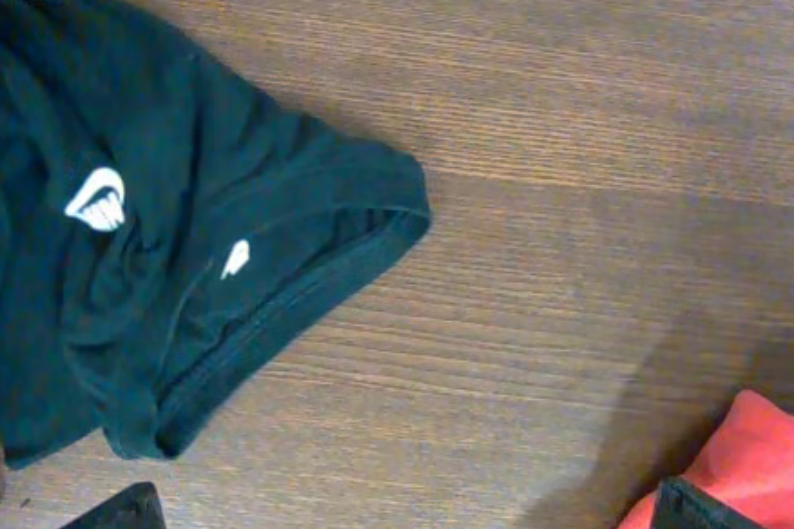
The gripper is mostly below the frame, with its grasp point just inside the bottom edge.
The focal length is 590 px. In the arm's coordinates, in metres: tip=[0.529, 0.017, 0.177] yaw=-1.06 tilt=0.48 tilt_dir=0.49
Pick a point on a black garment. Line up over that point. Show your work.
Black garment: pixel (107, 223)
Going straight down, the gripper lands at: (406, 384)
Offset right in the image: about -0.131 m
Offset up in the image: about 0.070 m
Image right, in the arm's axes = (cos(yaw), sin(yaw)) = (cos(-1.06), sin(-1.06)) = (0.489, -0.872)
Image up, in the arm's axes = (-sin(yaw), cos(yaw)) = (0.872, 0.489)
Move = offset right * image right + offset up * image up = -0.131 * (0.489, -0.872) + 0.070 * (0.872, 0.489) = (-0.003, 0.148) m
New position = tip + move = (0.529, 0.017) + (-0.003, 0.148) = (0.526, 0.165) m
Length of the move = sqrt((-0.003)^2 + 0.148^2) = 0.148 m
Lined up before the move (within 0.02 m)? 0.148 >= 0.02, so no
